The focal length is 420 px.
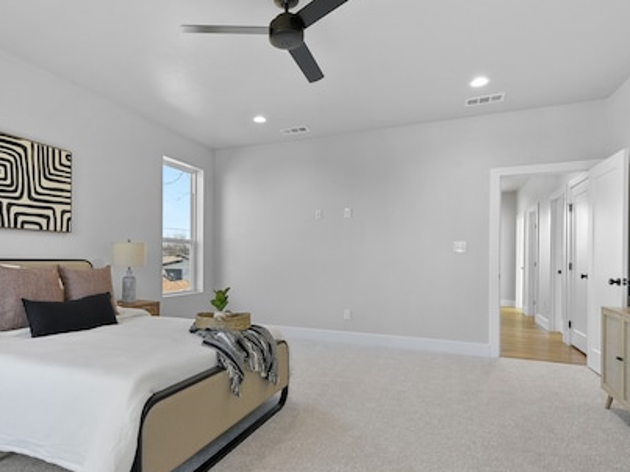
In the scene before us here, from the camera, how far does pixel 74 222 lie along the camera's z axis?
3.69 metres

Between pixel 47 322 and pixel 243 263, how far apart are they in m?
3.60

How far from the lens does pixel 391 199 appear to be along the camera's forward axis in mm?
5306

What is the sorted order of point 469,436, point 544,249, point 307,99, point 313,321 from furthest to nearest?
1. point 544,249
2. point 313,321
3. point 307,99
4. point 469,436

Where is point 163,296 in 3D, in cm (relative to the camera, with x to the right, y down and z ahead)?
(-192, 76, 500)

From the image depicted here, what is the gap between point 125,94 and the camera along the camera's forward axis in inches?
159

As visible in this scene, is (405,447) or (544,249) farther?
(544,249)

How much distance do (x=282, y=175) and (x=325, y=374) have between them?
2963 millimetres

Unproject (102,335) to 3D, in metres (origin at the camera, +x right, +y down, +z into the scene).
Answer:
(-1.29, 0.60, 2.35)

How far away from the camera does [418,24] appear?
3082 millimetres

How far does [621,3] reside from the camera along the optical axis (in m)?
2.98

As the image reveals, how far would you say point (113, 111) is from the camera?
420 centimetres

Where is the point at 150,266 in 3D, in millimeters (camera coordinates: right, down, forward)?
(-1963, 368, 4729)

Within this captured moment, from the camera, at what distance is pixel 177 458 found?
172 centimetres

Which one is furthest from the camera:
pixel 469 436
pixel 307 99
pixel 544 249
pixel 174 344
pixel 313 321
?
pixel 544 249

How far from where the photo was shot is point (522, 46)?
346 centimetres

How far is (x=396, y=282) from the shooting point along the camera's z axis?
5.22 meters

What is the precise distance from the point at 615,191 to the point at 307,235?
3.19m

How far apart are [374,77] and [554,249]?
4.46 meters

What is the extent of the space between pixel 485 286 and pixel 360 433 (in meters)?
2.90

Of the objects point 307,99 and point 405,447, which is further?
point 307,99

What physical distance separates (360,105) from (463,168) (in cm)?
142

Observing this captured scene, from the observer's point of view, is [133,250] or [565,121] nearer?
[133,250]
